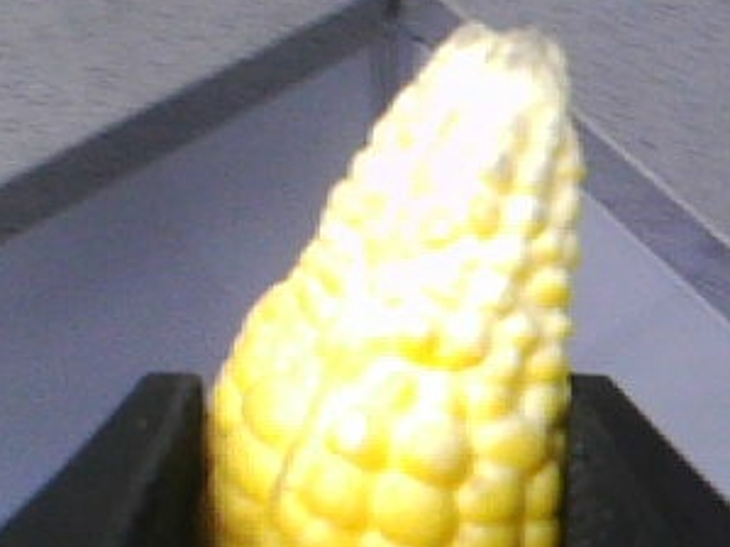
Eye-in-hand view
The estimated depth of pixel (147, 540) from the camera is 4 inches.
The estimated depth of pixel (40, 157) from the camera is 23 inches.
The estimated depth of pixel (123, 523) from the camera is 4 inches.
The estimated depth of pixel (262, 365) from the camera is 4 inches.
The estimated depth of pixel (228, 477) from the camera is 4 inches.
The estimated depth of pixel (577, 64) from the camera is 23 inches.
